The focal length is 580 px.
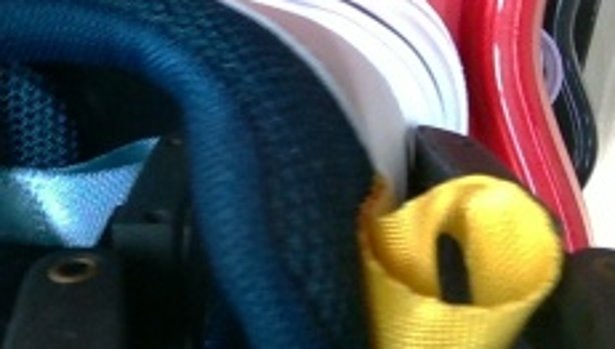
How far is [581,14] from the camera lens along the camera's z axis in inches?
16.18

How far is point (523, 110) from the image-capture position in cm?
15.6

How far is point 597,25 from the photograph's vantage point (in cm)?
41.2

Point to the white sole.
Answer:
(334, 30)

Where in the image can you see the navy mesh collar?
[280,150]

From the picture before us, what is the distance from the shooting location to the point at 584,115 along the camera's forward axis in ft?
1.089

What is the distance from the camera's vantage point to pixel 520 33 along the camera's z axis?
0.148 meters

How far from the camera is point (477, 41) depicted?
152 millimetres
